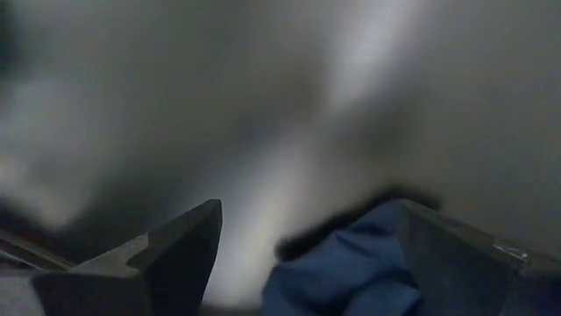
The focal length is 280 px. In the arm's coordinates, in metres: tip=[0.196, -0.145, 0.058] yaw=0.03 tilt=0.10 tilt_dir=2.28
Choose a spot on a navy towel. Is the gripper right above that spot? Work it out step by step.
Navy towel: at (350, 262)
Where the gripper would land: (306, 161)
Offset right in the picture ≈ 0.026 m
Offset up in the picture ≈ -0.056 m
Picture right, in the arm's axes = (cos(yaw), sin(yaw)) = (cos(0.03), sin(0.03)) = (1.000, 0.030)
Picture up, in the arm's axes = (-sin(yaw), cos(yaw)) = (-0.030, 1.000)
Move = offset right × picture right + offset up × picture up = 0.026 × (1.000, 0.030) + (-0.056) × (-0.030, 1.000) = (0.028, -0.055) m
New position = tip + move = (0.196, -0.145) + (0.028, -0.055) = (0.224, -0.200) m
Distance to move = √(0.028² + (-0.055)²) = 0.062 m
Lined up (within 0.02 m)? 0.062 ≥ 0.02, so no
